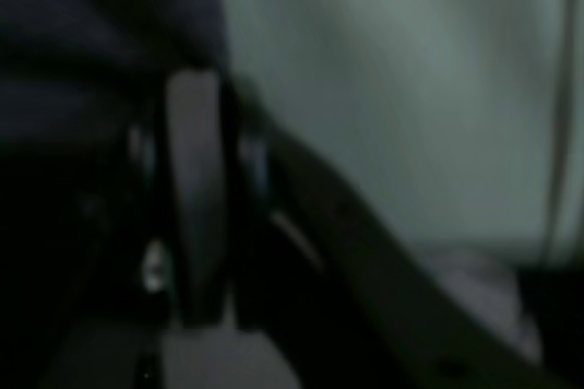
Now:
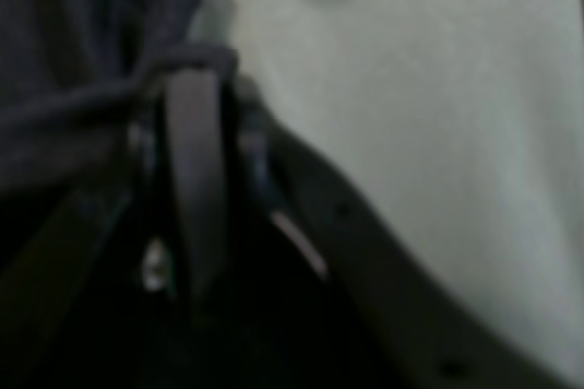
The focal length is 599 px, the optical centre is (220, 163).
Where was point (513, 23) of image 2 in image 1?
out of view
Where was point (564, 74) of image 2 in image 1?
out of view
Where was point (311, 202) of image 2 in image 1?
on the gripper
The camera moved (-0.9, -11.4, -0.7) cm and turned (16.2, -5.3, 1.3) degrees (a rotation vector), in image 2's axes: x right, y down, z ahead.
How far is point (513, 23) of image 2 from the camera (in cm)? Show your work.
Same point in image 1: out of view, so can't triangulate
Estimated depth ≈ 20.5 cm
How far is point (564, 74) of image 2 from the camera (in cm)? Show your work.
Same point in image 1: out of view, so can't triangulate
Estimated depth ≈ 19.7 cm
